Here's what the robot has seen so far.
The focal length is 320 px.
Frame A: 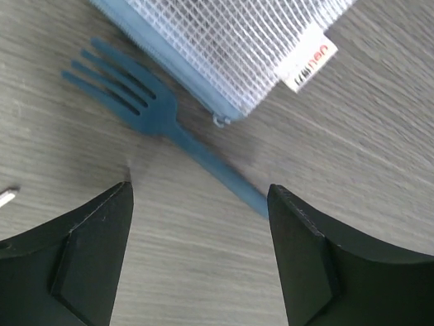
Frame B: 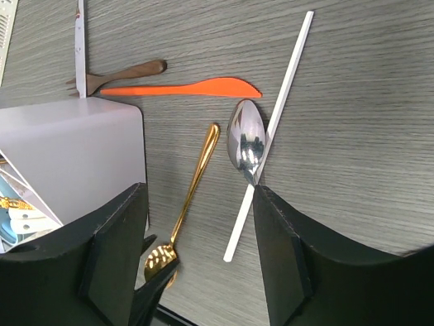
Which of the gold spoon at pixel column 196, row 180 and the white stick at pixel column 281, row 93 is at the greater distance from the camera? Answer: the gold spoon
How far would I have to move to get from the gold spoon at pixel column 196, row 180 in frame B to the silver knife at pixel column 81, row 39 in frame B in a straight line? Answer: 0.197 m
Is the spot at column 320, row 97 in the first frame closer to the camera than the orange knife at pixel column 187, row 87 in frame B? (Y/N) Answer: Y
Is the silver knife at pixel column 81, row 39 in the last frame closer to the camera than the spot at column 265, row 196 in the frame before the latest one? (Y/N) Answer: N
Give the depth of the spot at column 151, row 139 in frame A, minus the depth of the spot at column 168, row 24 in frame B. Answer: -0.116 m
